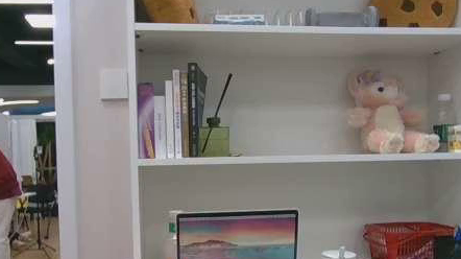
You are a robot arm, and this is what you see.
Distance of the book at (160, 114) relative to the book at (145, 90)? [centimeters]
Looks like 7.5 centimeters.

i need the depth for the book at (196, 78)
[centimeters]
111.4 centimeters or so.

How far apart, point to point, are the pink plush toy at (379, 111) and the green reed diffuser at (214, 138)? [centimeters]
Estimated: 52.0 centimeters.

